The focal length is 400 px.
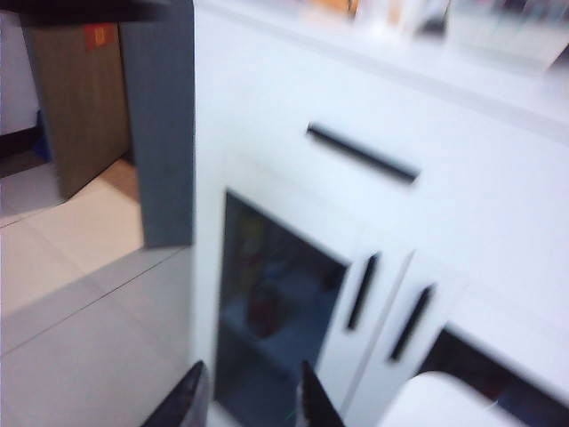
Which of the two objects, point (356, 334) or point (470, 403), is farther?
point (356, 334)

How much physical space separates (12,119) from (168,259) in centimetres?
115.3

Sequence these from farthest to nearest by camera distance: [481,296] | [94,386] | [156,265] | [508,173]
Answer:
[156,265]
[94,386]
[481,296]
[508,173]

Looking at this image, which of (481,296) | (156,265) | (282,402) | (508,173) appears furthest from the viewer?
(156,265)

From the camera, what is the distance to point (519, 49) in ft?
1.399

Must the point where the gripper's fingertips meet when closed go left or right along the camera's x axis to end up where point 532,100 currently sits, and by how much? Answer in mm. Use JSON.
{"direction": "right", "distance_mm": 222}

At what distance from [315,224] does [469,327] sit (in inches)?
9.31

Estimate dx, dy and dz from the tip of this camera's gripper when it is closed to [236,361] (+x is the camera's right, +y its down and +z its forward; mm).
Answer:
(-121, 329, 900)

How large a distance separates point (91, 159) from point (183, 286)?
3.033 feet

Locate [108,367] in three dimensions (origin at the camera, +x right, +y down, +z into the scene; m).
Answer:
(-0.574, 0.494, 1.291)

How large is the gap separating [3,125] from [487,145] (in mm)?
2321

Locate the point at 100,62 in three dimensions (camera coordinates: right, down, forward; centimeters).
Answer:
(-88.9, -70.0, 190.4)

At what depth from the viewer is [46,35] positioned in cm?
158.3

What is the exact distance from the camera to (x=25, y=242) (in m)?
1.686

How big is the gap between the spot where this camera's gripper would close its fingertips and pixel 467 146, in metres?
0.375

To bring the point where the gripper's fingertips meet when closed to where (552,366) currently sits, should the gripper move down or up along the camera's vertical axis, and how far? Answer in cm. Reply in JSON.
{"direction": "down", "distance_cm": 12.9}

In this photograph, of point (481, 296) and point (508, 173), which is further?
point (481, 296)

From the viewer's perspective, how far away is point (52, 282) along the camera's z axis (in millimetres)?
1539

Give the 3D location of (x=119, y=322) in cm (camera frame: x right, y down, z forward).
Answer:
(-60.1, 38.9, 143.5)

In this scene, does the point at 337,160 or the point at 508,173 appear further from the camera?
the point at 337,160

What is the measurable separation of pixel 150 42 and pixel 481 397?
4.031 feet

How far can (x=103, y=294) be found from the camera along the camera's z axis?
152.3 cm

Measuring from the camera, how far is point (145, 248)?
175.2 cm

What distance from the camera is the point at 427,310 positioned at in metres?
0.511

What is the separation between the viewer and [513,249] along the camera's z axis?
1.362ft

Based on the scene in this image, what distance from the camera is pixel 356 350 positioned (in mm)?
631

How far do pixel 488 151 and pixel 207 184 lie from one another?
18.17 inches
